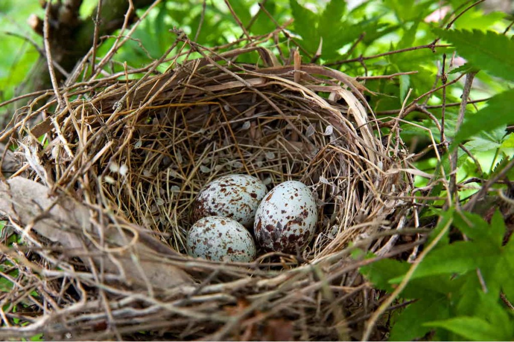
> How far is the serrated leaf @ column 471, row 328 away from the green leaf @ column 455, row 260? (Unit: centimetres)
about 1.7 centimetres
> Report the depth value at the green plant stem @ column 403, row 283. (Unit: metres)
about 0.163 metres
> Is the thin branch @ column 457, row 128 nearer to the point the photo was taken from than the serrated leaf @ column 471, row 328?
nope
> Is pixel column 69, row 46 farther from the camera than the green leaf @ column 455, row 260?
yep
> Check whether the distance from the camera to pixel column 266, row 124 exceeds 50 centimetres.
nope
